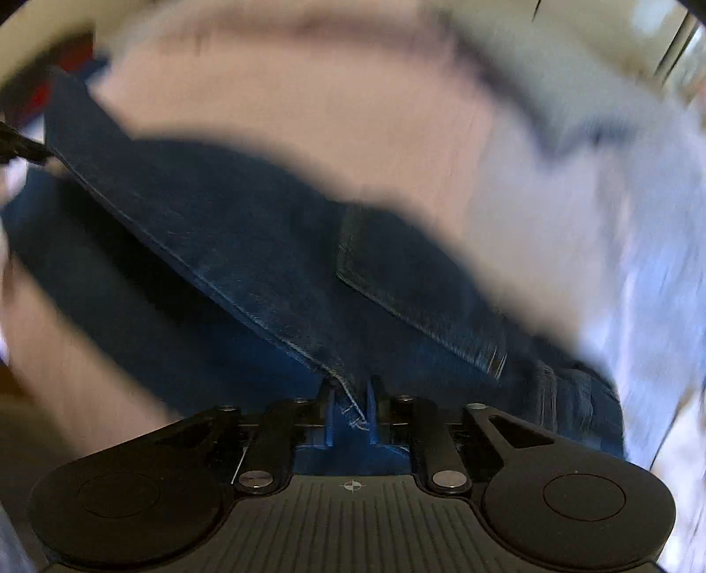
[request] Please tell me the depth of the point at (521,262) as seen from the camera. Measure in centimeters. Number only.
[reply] 33.4
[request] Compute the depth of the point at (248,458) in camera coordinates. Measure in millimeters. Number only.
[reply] 65
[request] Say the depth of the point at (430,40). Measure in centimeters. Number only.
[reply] 46.4
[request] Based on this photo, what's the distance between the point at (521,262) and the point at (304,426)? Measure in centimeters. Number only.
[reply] 32.8
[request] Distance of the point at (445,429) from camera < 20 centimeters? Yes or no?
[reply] yes
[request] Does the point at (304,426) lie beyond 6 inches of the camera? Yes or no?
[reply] no
